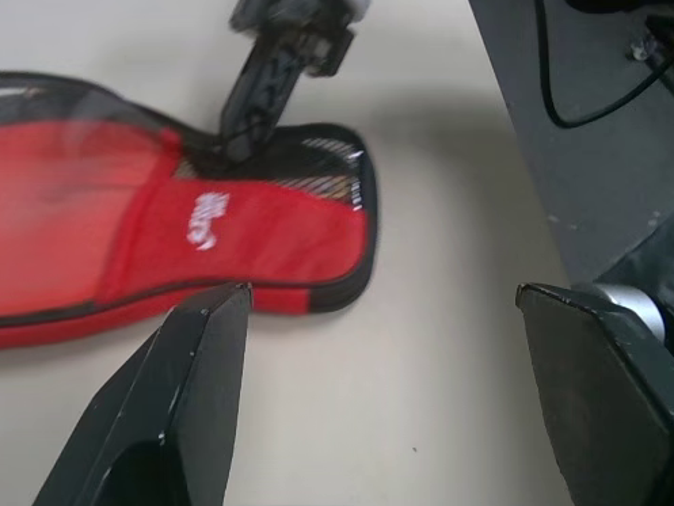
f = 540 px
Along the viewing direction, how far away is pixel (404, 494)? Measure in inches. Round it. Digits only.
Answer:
8
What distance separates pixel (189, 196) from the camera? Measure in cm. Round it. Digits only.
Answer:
27
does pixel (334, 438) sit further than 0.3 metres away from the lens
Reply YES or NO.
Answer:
NO
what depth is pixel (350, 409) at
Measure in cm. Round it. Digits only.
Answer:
22
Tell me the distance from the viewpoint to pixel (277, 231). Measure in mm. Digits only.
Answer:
253
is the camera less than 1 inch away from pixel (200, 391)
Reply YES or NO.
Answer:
NO
